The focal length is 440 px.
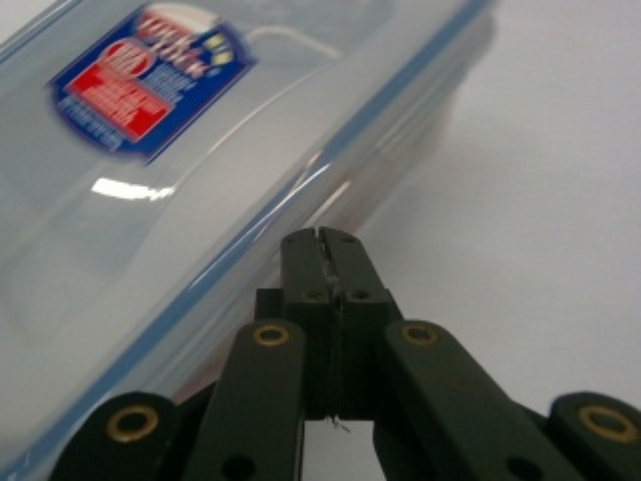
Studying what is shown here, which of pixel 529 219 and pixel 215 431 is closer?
pixel 215 431

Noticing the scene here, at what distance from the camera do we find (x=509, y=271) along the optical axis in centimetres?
16.4

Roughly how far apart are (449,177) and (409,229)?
29 mm

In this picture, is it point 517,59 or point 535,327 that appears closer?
point 535,327

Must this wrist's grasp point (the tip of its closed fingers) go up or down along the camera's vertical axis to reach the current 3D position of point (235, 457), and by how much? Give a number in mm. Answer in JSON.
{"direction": "down", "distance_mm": 18}

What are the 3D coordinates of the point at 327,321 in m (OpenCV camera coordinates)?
(0.001, 0.015, 0.080)

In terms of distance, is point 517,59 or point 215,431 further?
point 517,59

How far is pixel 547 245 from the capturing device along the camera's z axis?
0.167 metres

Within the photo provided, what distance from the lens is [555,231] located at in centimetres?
16.9

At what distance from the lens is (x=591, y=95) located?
0.636 ft

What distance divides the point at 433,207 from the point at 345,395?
0.372 feet

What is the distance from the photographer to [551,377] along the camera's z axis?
148 mm

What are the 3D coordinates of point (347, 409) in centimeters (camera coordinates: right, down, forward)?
(0.5, 3.1, 8.0)

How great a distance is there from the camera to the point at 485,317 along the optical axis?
0.517 feet

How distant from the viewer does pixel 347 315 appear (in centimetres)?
7.9

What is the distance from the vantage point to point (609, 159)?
180 millimetres

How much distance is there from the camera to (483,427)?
0.054 meters

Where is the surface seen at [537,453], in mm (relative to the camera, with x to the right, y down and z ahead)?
(24, 24, 50)

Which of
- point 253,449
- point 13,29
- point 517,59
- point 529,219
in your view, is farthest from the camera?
point 13,29

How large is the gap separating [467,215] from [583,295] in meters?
0.047

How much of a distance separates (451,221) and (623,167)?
0.069 m

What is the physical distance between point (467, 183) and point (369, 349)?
121mm

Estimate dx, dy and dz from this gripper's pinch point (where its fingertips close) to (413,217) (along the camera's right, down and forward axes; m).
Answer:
(0.038, -0.016, 0.065)

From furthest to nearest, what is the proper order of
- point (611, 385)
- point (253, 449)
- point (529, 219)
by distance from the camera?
1. point (529, 219)
2. point (611, 385)
3. point (253, 449)

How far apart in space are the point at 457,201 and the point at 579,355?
2.65 inches

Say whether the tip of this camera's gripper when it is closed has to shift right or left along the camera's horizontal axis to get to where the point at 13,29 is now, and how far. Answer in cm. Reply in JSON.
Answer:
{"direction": "left", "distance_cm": 18.9}

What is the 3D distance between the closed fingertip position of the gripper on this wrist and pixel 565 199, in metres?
0.115
